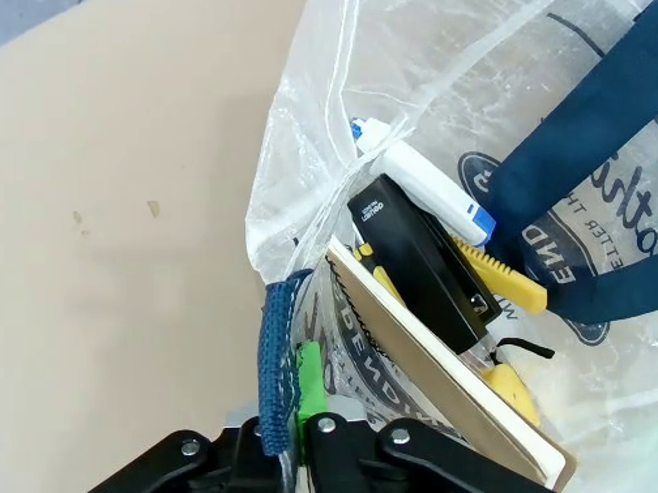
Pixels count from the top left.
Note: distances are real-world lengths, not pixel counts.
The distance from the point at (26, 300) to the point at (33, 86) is 16.8 centimetres.
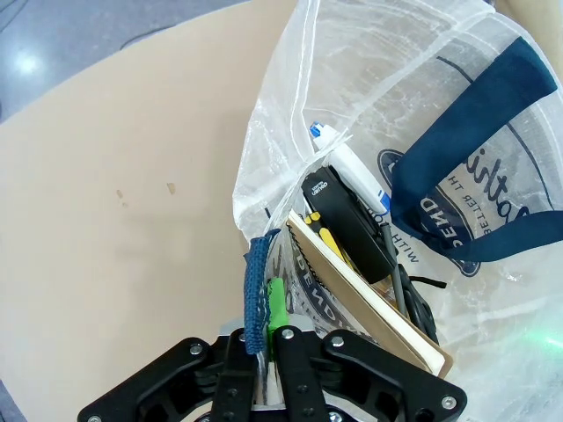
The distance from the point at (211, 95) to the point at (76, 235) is 22.0 centimetres.
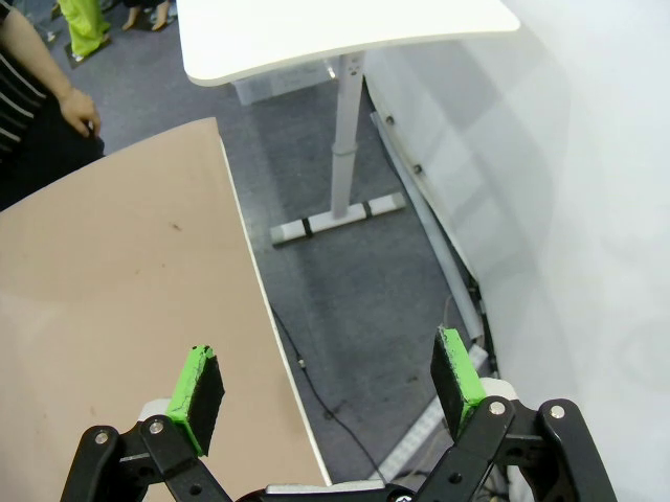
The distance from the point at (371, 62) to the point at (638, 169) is 134.3 centimetres.
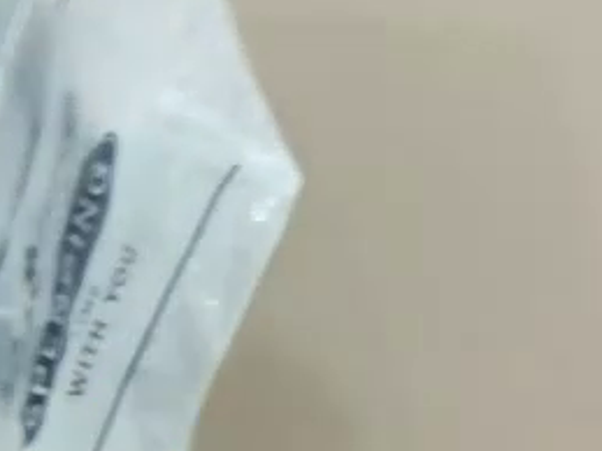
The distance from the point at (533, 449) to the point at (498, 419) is 2.8 centimetres.
